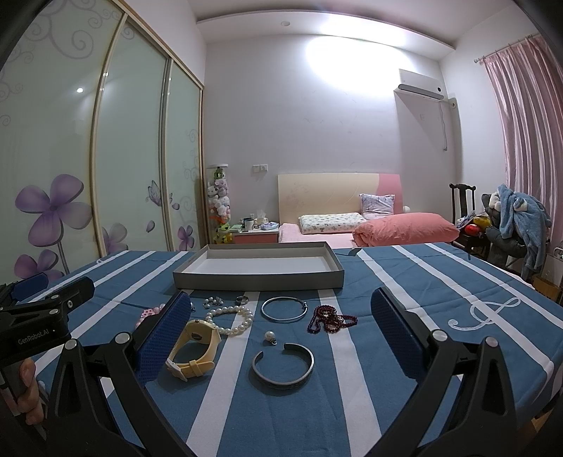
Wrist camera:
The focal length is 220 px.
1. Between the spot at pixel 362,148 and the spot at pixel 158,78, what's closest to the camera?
The spot at pixel 158,78.
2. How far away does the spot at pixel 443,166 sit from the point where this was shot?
2.31 meters.
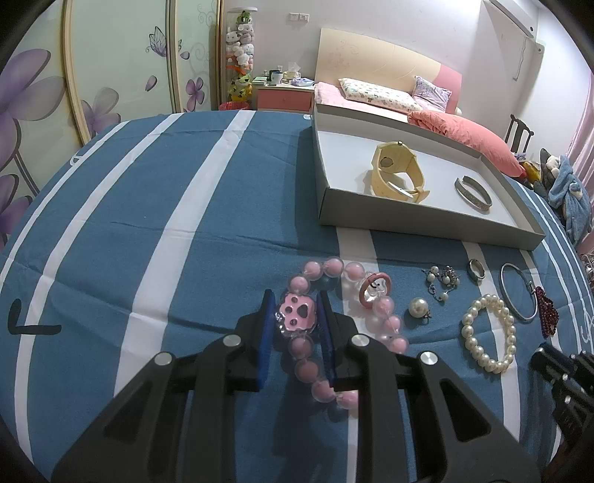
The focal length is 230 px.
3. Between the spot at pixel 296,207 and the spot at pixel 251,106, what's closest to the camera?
The spot at pixel 296,207.
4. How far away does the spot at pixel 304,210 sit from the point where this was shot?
0.18 meters.
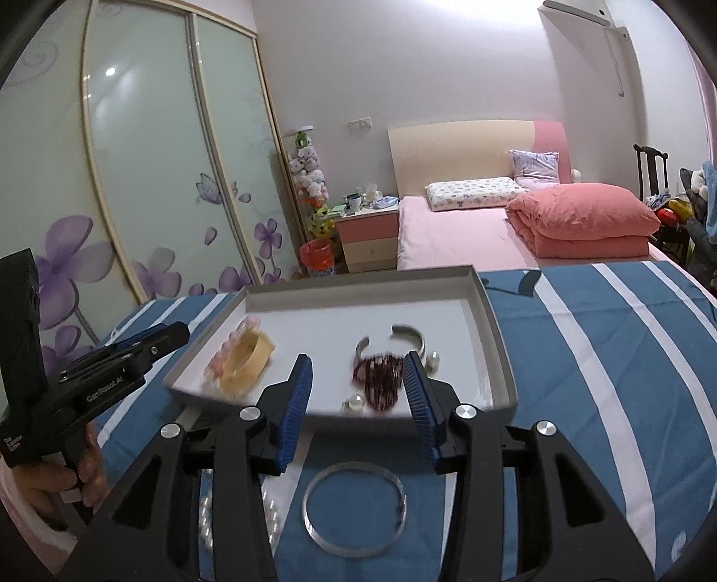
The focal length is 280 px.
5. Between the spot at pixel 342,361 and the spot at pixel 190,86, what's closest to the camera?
The spot at pixel 342,361.
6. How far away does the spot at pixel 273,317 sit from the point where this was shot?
0.37 meters.
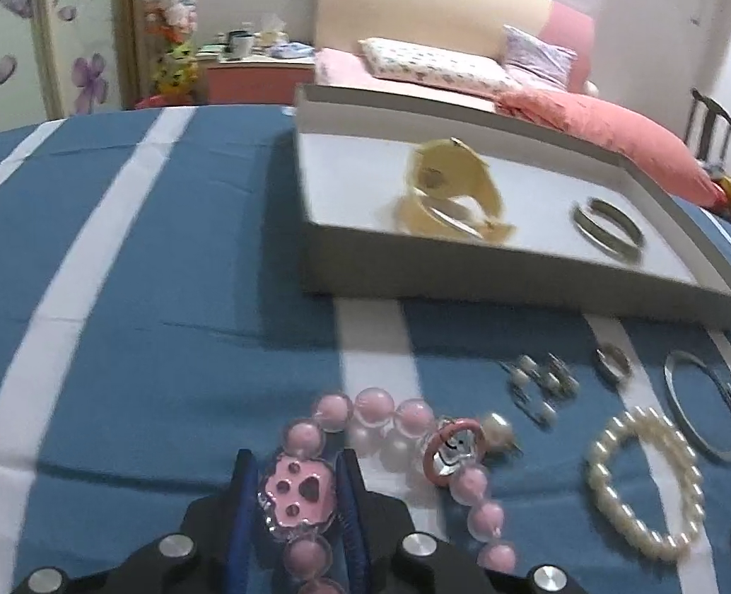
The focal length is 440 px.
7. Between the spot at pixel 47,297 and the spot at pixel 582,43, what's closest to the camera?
The spot at pixel 47,297.
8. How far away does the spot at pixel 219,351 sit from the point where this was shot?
0.15 meters.
